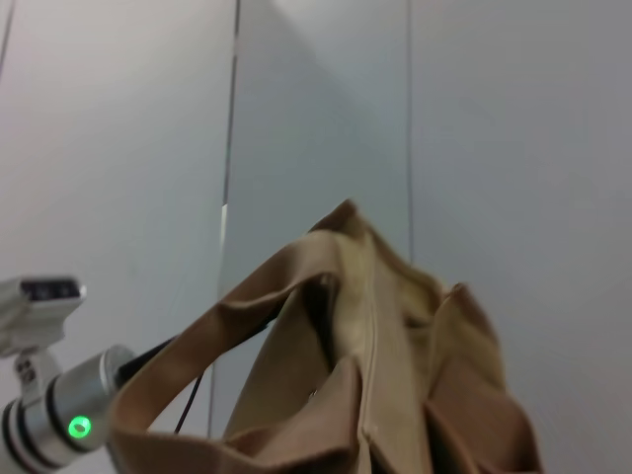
depth from camera for the spot at pixel (x=509, y=40) 766 mm
What's the as-the-crow-flies distance from the grey panelled wall located at (x=317, y=118) to the spot at pixel (x=509, y=40)? 321 mm
quick q: the grey panelled wall located at (x=317, y=118) under 2100 mm from the cam? Write 1 for yes and 0 for no. 1
Distance from camera: which is greater, the spot at pixel (x=120, y=55) or the spot at pixel (x=23, y=346)? The spot at pixel (x=120, y=55)
How far from the spot at pixel (x=120, y=55) is the spot at pixel (x=217, y=394)? 565 mm
i need the depth for the spot at pixel (x=217, y=394) 989 mm
